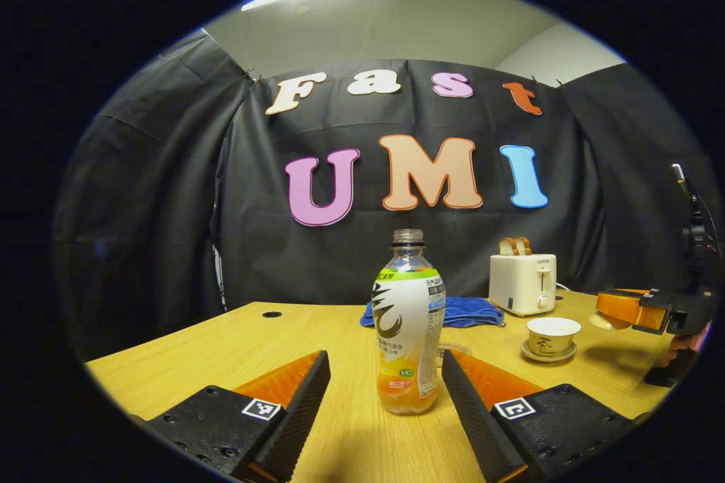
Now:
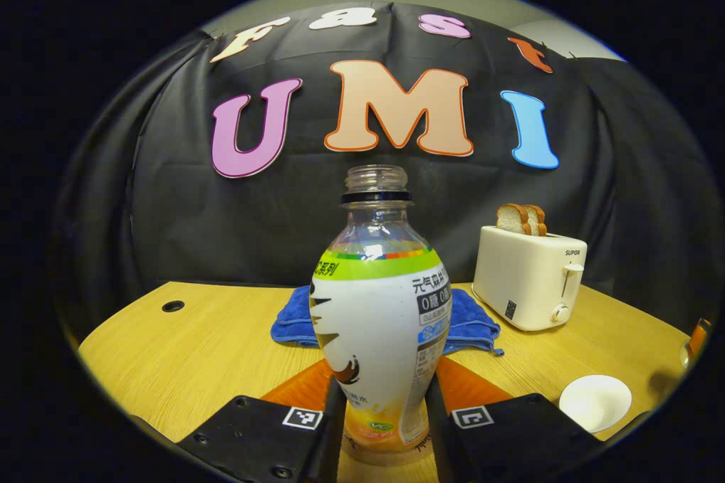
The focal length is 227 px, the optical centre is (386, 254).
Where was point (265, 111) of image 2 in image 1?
[333, 175]
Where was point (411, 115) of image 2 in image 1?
[438, 180]
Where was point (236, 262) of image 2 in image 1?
[313, 288]
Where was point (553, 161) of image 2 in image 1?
[543, 200]
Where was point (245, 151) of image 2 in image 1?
[320, 206]
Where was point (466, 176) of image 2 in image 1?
[478, 222]
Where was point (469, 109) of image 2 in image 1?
[477, 168]
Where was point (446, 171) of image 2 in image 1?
[465, 220]
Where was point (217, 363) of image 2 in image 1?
[329, 338]
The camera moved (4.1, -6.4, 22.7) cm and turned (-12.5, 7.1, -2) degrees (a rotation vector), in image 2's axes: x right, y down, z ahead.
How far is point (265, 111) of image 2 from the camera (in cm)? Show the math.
Match in image 1: (333, 175)
Lens distortion: too large to triangulate
Estimated depth ≈ 40.9 cm
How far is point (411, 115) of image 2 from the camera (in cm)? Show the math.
Match in image 1: (438, 180)
Lens distortion: too large to triangulate
Estimated depth ≈ 44.7 cm
